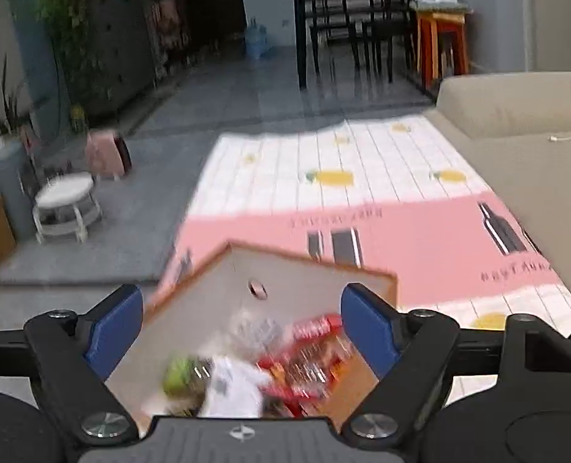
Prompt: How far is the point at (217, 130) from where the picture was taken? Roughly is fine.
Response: 107 in

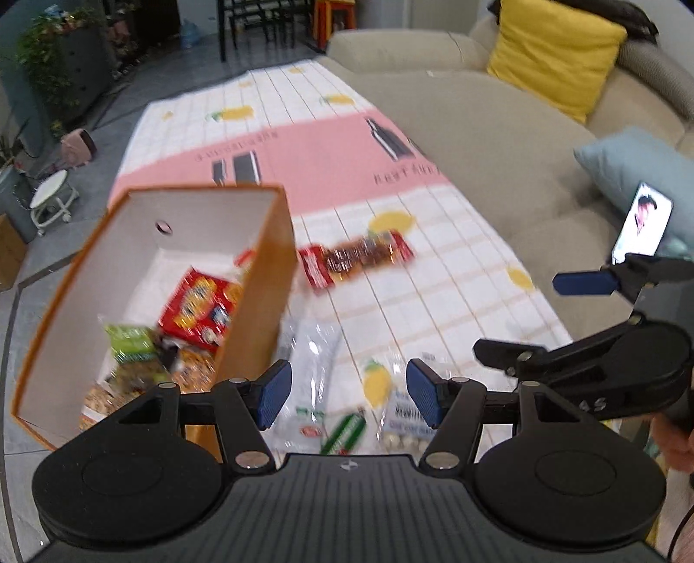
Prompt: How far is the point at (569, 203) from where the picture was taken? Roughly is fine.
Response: 19 in

